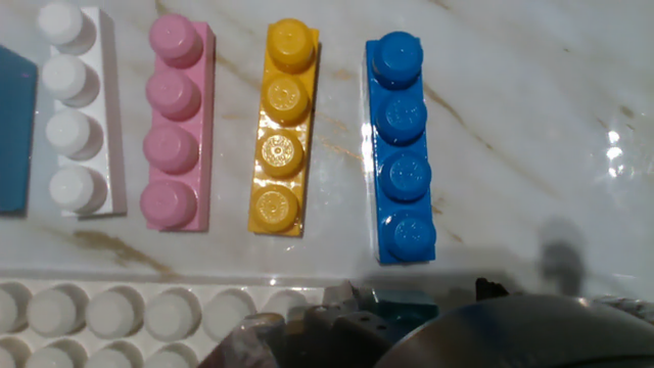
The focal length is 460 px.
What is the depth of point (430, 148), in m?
0.30
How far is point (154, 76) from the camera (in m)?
0.26
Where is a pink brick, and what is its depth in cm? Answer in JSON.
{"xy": [175, 122], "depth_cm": 27.6}
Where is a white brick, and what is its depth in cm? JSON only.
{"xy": [79, 112], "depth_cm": 26.3}
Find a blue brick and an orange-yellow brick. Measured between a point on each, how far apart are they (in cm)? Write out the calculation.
Blue brick: at (402, 148), depth ~ 25.7 cm
Orange-yellow brick: at (278, 129), depth ~ 27.4 cm
Gap across the image ~ 7.2 cm
Depth gap = 27.4 - 25.7 = 1.7 cm
Distance = sqrt(gap across the image**2 + depth gap**2) = sqrt(7.2**2 + 1.7**2) = 7.4 cm
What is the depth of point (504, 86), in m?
0.30
